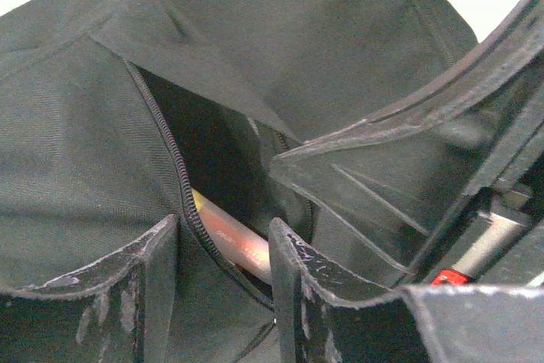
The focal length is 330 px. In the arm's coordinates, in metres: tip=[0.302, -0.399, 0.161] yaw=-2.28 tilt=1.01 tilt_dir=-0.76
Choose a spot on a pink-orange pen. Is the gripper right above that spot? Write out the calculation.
Pink-orange pen: pixel (236, 240)
Spot straight below the gripper: (221, 221)
Gap right in the image: about 0.010 m
Gap up in the image: about -0.012 m
Image right, in the arm's axes = (cos(yaw), sin(yaw)) = (cos(-2.28), sin(-2.28)) = (-0.651, -0.759)
Image up, in the arm's axes = (-sin(yaw), cos(yaw)) = (0.759, -0.651)
Move = gap right * image right + gap up * image up = 0.010 * (-0.651, -0.759) + (-0.012) * (0.759, -0.651) = (-0.016, 0.000) m
Target = tip + move = (0.302, -0.399) + (-0.016, 0.000) = (0.286, -0.399) m
Distance to move = sqrt((-0.016)^2 + 0.000^2) = 0.016 m
Lined up (within 0.02 m)? 0.016 < 0.02, so yes
